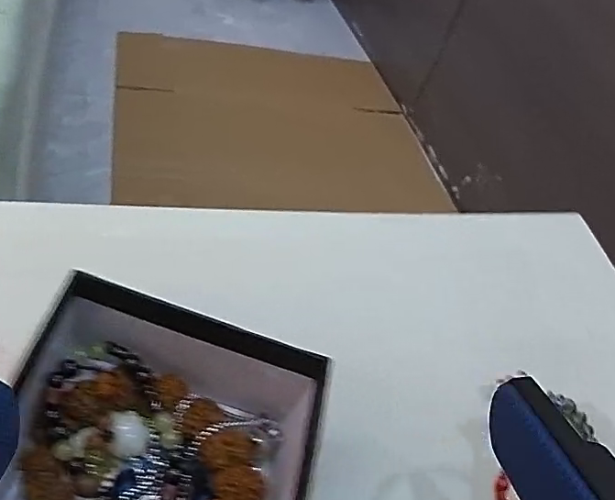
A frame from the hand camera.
**Question:** In this picture, how far from the camera is the surface at x=293, y=163 in centimetres?
**Answer:** 110.2

**Question:** Depth ordering question: the surface at x=180, y=289 in front of the surface at x=117, y=192 relative to the camera?
**Answer:** yes

**Question:** depth check: the surface at x=319, y=71 beyond the surface at x=156, y=401?
**Answer:** yes

**Question:** How far away from the viewer does the surface at x=275, y=82 sit in centimetres?
**Answer:** 128.3

**Question:** How far is the surface at x=117, y=192 to the surface at x=180, y=289 in centimetres?
**Answer:** 69.2

